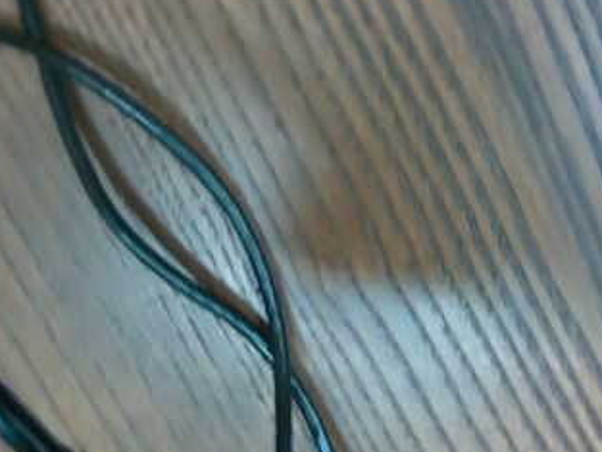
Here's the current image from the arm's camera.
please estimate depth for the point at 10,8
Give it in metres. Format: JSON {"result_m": 0.165}
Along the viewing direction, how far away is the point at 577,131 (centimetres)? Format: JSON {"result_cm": 15.6}
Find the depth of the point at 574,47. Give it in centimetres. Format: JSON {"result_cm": 15.2}
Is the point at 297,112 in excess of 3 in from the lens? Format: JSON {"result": true}
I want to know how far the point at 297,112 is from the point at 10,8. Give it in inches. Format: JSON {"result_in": 3.3}
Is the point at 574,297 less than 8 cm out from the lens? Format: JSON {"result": false}
